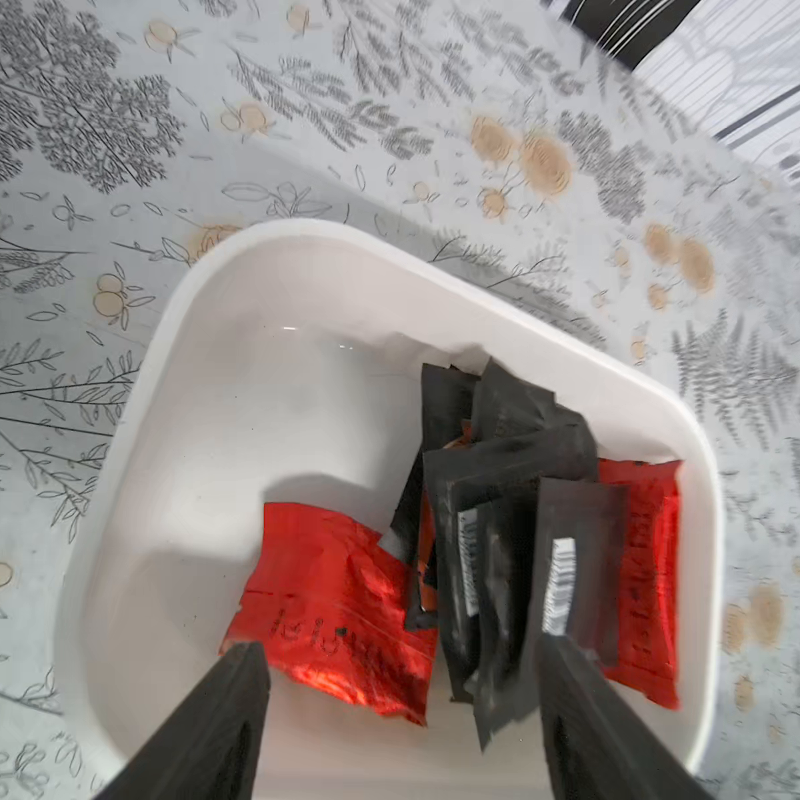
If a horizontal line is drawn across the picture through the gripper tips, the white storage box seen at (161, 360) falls above it.
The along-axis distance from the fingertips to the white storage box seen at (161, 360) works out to 5.2 centimetres.
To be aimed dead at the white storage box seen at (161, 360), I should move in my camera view up.
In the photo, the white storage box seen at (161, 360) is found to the left of the gripper.
